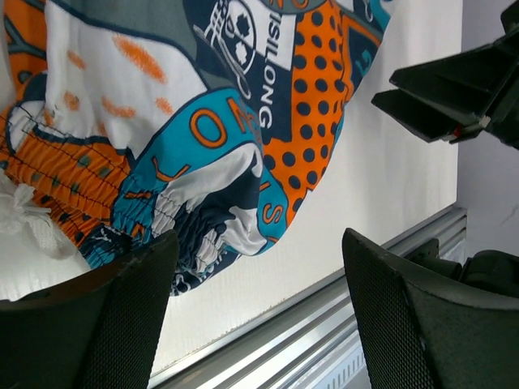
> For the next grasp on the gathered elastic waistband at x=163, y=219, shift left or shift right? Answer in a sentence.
From the hand's current position, the gathered elastic waistband at x=163, y=219 is to the left.
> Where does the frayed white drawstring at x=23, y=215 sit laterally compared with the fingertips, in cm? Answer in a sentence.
The lateral shift required before the jaws line up with the frayed white drawstring at x=23, y=215 is 11.6 cm to the left.
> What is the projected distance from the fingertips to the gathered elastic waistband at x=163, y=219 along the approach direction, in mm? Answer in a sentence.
The gripper's remaining advance to be level with the gathered elastic waistband at x=163, y=219 is 11 mm.
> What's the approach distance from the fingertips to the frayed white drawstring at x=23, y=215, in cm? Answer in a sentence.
Moving straight along its axis, the tool tip reaches the level of the frayed white drawstring at x=23, y=215 after 1.0 cm.
